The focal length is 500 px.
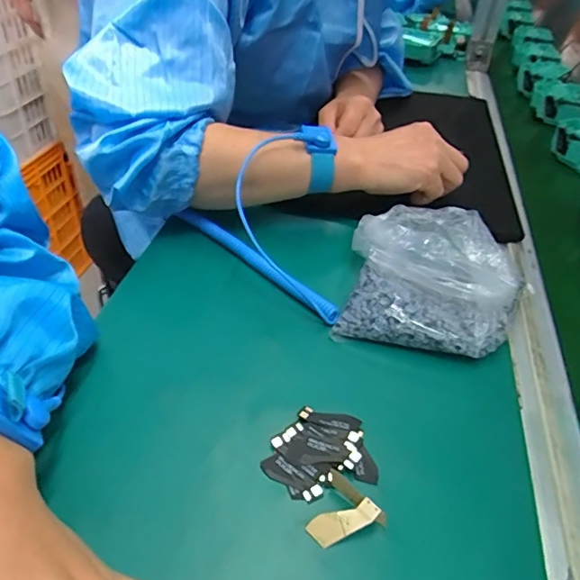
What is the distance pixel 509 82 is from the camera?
0.941 m

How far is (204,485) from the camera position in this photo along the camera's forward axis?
0.913 feet

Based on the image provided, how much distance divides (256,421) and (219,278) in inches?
5.56

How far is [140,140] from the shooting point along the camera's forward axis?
36.7cm

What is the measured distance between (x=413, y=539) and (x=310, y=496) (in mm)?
59

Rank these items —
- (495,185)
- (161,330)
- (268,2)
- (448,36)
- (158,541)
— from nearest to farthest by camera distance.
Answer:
(158,541) < (161,330) < (268,2) < (495,185) < (448,36)

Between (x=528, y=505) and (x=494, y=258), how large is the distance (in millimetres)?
178

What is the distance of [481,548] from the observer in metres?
0.268

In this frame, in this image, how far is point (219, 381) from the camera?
1.101 ft

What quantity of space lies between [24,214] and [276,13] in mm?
287

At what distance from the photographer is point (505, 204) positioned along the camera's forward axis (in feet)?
1.788

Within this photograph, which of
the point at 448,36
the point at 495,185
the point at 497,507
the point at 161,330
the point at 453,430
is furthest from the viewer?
the point at 448,36

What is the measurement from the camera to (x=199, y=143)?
383 mm

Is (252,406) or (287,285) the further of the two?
(287,285)

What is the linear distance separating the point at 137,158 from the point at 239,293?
0.412ft

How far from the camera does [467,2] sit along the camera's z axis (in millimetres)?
1356

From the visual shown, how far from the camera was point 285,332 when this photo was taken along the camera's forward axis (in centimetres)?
37.1

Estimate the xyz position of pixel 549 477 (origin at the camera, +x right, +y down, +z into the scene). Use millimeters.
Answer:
(152, 110, 295)

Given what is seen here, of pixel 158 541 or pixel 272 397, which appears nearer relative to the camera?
pixel 158 541

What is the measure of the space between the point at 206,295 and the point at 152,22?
0.673 feet

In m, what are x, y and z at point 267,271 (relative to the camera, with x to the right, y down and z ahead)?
(-0.018, -0.015, 0.408)

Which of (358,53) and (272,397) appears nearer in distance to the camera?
(272,397)

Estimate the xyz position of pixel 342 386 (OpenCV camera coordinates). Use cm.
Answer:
(3.5, 6.5, 33.7)
